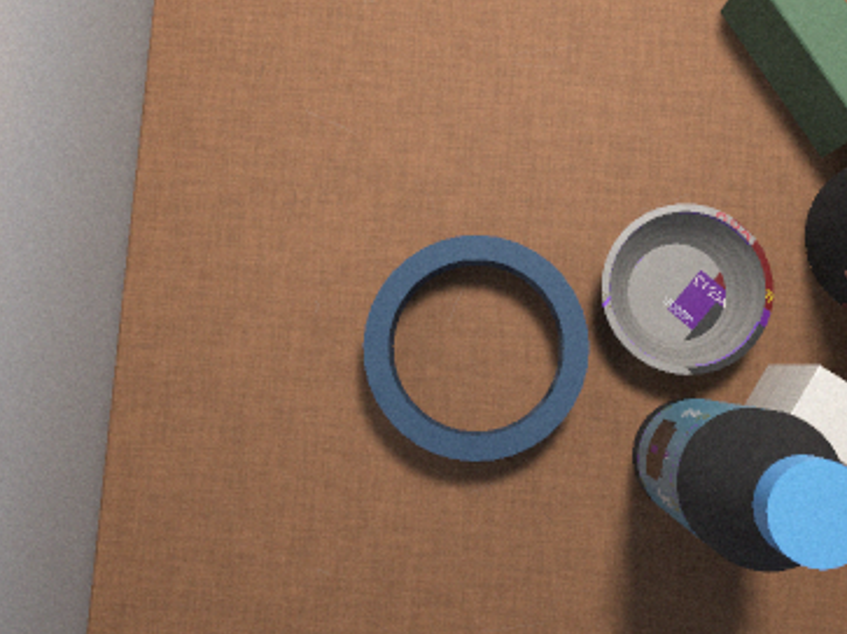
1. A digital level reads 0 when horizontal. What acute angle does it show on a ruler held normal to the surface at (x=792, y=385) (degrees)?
About 0 degrees
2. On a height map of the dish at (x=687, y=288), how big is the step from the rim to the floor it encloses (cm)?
About 2.1 cm
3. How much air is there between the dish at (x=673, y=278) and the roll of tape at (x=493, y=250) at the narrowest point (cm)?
About 0.9 cm
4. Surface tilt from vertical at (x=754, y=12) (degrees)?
About 0 degrees
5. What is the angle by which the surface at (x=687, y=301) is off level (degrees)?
About 0 degrees
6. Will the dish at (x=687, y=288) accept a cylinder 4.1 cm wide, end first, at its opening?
Yep
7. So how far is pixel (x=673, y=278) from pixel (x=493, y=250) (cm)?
About 8.6 cm
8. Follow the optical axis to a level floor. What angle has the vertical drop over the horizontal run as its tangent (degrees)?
About 85 degrees
